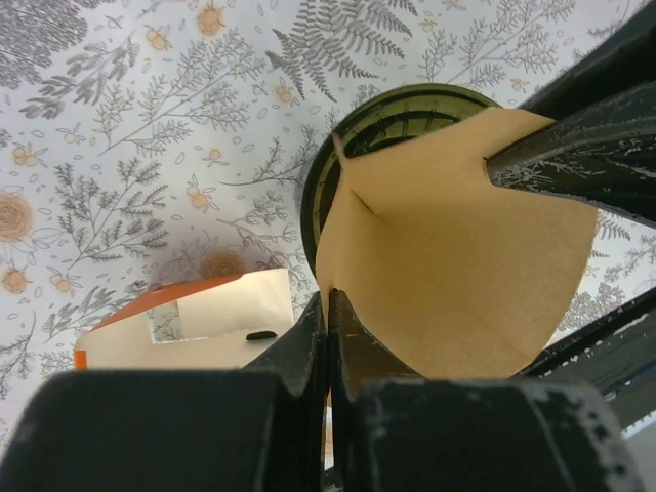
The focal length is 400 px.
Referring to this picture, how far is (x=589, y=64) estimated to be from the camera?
11.0cm

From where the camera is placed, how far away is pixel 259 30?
332mm

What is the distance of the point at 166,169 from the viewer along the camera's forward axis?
0.34 m

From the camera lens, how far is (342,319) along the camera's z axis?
110 mm

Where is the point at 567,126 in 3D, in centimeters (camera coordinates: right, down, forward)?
(6.6, -3.4, 11.3)

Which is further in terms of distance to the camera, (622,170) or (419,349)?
(419,349)

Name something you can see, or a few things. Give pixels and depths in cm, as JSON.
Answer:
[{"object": "carton", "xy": [196, 323], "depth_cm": 36.7}]

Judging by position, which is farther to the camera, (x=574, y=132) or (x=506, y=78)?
(x=506, y=78)

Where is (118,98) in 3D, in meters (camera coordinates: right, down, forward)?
(-0.177, -0.122, 0.327)

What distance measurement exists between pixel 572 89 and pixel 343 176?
0.265 feet

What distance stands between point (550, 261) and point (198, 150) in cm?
28.7

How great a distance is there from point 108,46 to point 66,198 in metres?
0.13

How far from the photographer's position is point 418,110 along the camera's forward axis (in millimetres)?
163

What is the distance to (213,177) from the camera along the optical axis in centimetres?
34.8

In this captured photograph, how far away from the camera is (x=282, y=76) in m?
0.34

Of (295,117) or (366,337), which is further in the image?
(295,117)

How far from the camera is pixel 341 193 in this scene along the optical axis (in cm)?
16.2

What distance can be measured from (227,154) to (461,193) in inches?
9.48
